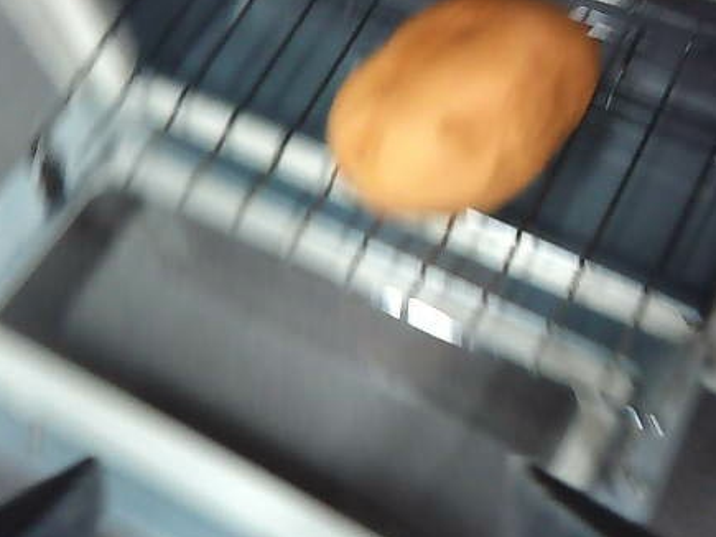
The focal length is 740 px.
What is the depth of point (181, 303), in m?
0.33
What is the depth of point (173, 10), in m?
0.32
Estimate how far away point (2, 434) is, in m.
0.27
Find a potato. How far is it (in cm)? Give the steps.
Position in the image: (463, 99)
Edges: (365, 203), (562, 7)
Span in the image = √((562 − 365)² + (203 − 7)²) = 278 px
True span ≈ 8.3 cm
Depth = focal length × true span / span in the image = 740 × 8.3 / 278 = 22.1 cm
